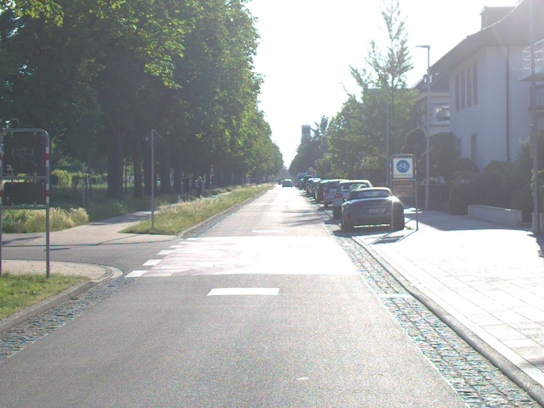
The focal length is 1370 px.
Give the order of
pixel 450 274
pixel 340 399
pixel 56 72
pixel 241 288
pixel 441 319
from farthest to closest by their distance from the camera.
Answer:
pixel 56 72 → pixel 450 274 → pixel 241 288 → pixel 441 319 → pixel 340 399

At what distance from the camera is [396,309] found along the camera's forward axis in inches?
659

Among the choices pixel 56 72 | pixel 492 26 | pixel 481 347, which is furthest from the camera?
pixel 492 26

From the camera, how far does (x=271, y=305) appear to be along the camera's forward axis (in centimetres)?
1687

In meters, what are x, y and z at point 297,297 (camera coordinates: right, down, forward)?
(0.34, 1.23, 18.18)

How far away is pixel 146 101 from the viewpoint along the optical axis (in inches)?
2809

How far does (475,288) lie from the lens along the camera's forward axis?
19025 millimetres

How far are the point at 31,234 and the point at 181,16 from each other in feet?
47.7

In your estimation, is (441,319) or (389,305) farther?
(389,305)

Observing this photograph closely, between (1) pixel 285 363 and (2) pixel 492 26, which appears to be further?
(2) pixel 492 26

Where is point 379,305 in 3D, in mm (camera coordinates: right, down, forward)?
(1352, 1265, 17118)

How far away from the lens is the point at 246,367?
1125 centimetres

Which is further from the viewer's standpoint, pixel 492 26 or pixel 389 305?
pixel 492 26

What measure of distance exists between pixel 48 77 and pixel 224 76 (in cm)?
1981

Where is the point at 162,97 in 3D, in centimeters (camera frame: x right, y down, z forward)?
(-583, -568, 7347)

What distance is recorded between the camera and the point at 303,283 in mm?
20502

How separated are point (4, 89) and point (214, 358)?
120 ft

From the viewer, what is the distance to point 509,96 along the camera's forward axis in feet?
207

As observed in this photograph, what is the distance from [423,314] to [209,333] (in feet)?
11.6

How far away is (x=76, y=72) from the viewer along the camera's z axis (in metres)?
49.6

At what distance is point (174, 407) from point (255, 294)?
30.2 ft

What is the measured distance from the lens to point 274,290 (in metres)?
19.3

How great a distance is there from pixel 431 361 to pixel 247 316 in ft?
13.4
